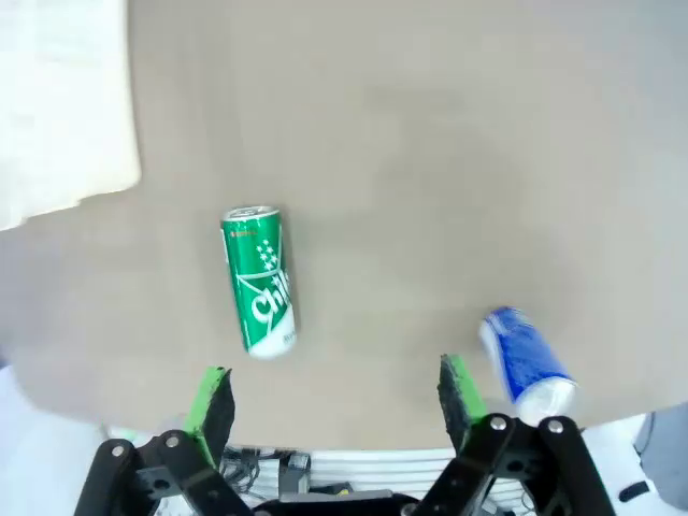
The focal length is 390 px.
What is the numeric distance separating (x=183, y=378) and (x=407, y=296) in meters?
0.27

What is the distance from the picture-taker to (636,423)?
20.16 inches

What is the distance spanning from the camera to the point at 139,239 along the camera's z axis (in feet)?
1.17

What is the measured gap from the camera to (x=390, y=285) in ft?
1.17

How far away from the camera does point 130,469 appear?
3.18 inches

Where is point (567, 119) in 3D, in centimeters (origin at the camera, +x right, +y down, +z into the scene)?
(20.3, -13.4, 29.5)

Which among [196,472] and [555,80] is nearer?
[196,472]

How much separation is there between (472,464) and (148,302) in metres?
0.38

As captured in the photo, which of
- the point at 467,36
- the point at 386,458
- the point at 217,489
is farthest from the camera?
the point at 386,458

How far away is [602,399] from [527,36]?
0.42 metres

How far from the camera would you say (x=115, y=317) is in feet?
1.28

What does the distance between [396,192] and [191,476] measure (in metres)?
0.28

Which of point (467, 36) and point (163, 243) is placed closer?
point (467, 36)

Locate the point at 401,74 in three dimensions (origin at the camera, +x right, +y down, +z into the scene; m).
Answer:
(0.048, -0.160, 0.295)

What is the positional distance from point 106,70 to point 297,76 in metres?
0.20

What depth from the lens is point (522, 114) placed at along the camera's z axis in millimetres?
298

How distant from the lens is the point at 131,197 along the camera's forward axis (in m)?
0.34

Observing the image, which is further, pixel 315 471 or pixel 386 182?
pixel 315 471

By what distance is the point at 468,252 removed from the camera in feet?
1.12

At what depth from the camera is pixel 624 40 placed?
10.32 inches

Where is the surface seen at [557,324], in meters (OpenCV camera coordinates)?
(0.222, 0.060, 0.358)

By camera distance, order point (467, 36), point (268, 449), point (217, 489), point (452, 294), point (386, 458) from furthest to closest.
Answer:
1. point (386, 458)
2. point (268, 449)
3. point (452, 294)
4. point (467, 36)
5. point (217, 489)

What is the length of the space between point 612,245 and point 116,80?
51.9 centimetres
